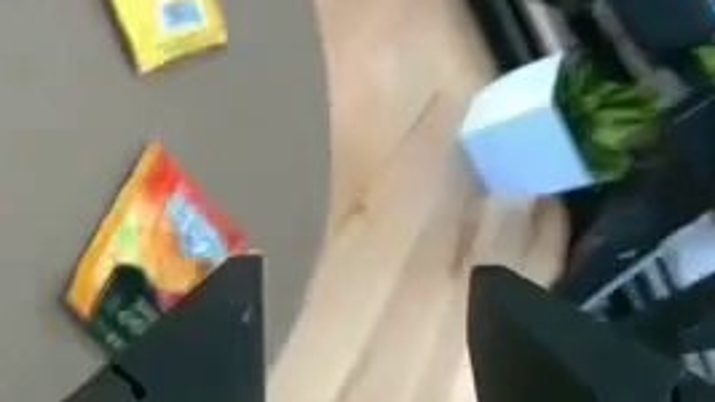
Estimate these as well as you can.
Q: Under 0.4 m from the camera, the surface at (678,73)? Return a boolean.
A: True
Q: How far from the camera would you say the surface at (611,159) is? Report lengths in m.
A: Approximately 0.517 m.
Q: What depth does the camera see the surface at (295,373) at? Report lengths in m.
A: Approximately 0.358 m.
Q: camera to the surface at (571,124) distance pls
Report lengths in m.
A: Approximately 0.520 m.
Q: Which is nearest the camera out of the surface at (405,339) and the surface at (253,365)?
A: The surface at (253,365).
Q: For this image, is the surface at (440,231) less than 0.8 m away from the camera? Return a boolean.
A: True
